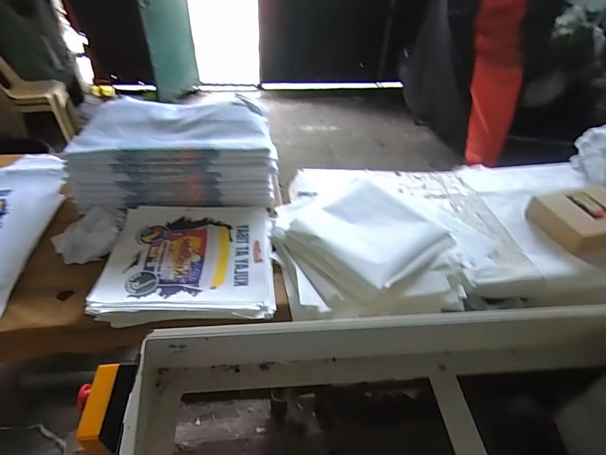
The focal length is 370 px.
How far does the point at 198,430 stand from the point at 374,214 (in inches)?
39.02

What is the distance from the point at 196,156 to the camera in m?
1.036

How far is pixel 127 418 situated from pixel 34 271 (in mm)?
581

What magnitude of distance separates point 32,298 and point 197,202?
47.1 centimetres

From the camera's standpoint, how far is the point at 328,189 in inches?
48.90

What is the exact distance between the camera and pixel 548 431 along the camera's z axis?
1420mm

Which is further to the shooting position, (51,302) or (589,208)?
(589,208)

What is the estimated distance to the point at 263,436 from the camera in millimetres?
1266

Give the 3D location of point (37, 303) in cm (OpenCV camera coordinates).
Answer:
(-60.9, 17.5, 85.0)

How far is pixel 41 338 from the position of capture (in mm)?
835

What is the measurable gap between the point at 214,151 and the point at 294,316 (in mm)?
512

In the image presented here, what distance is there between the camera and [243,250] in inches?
37.61

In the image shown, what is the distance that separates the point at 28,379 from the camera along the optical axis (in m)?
1.372

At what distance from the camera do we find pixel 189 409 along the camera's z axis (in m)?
1.395

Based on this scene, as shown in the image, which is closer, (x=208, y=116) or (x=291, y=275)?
(x=291, y=275)

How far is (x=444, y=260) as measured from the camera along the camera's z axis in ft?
3.142

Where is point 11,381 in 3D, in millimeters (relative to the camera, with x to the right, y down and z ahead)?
(-1077, 568, 1372)

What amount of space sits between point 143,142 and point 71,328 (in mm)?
517

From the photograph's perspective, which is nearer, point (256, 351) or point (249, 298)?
point (256, 351)

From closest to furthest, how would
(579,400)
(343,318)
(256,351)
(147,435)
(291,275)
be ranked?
(147,435), (256,351), (343,318), (291,275), (579,400)

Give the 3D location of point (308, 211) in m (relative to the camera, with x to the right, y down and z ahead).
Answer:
(0.018, -0.049, 1.106)

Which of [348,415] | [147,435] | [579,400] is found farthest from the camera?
[348,415]

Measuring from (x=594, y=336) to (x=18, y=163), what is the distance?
1.631 metres
